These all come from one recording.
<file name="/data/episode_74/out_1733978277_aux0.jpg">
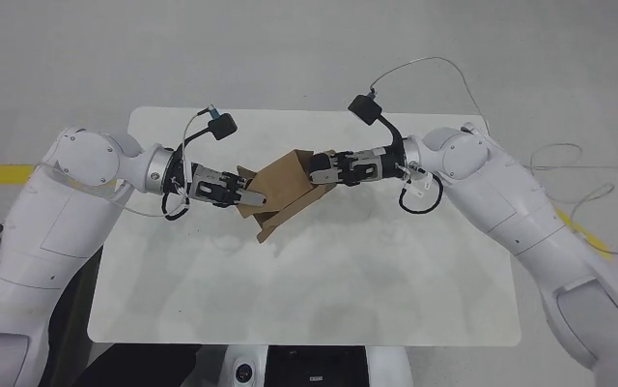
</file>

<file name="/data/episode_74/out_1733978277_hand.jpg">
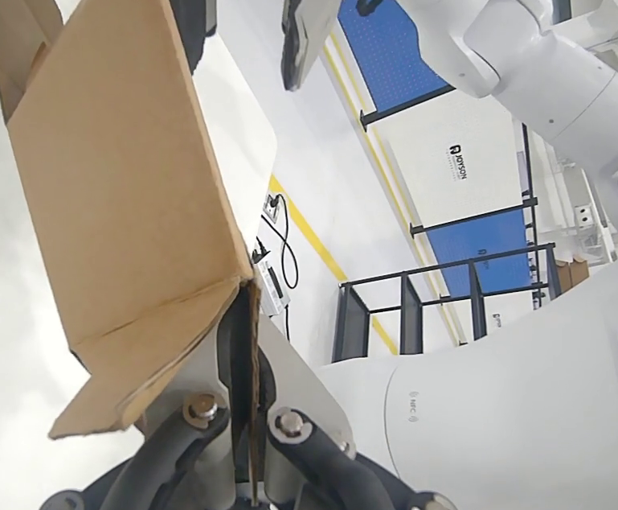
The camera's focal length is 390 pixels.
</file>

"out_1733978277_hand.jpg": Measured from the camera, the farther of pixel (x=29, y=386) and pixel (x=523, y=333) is pixel (x=523, y=333).
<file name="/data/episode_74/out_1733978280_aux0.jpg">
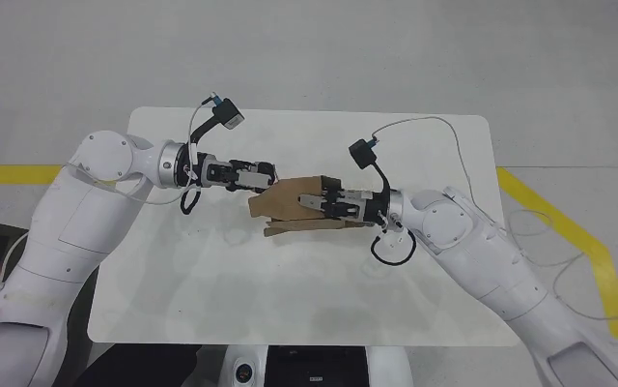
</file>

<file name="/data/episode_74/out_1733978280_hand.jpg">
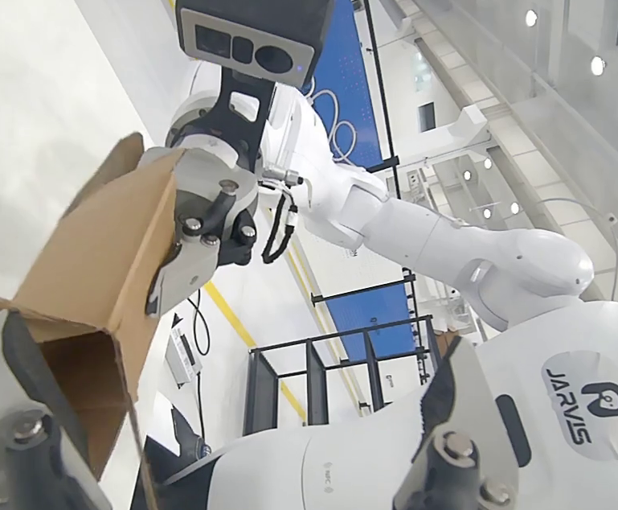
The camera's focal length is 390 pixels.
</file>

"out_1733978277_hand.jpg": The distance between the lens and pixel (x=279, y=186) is 78.5 in.
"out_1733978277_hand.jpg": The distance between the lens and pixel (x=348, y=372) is 23.1 in.
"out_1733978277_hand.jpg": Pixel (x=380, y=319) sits 111.7 in from the camera.
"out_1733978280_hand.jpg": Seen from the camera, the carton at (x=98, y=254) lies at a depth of 5.4 in.
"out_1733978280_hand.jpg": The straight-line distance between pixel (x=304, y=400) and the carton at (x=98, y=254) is 120.9 in.
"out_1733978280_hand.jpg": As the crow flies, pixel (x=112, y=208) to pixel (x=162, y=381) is 55.3 in.
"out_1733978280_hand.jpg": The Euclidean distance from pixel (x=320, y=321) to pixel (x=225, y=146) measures 156.1 in.
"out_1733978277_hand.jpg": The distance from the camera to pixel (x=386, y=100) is 128.4 in.
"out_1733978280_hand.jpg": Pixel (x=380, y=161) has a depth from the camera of 135.5 in.
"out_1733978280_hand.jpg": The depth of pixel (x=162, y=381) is 54.3 in.
